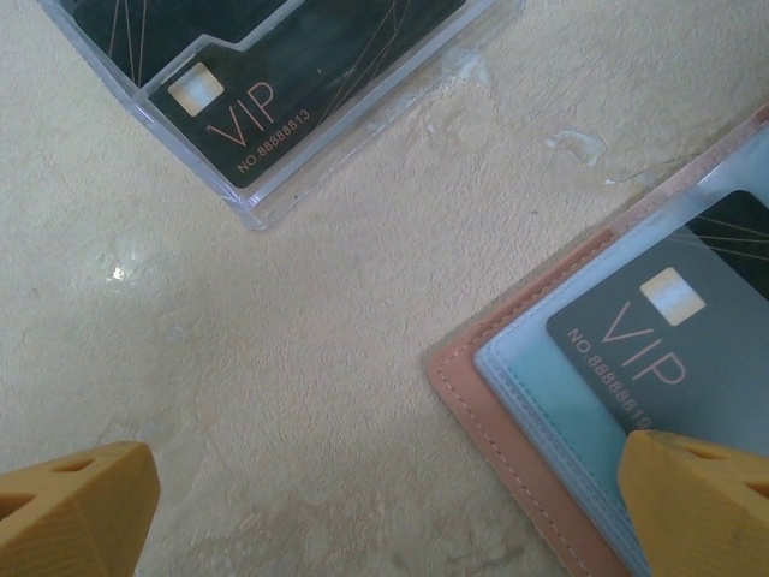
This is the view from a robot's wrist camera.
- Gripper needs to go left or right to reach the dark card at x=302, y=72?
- left
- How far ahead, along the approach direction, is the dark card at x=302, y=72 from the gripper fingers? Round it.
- roughly 6 cm
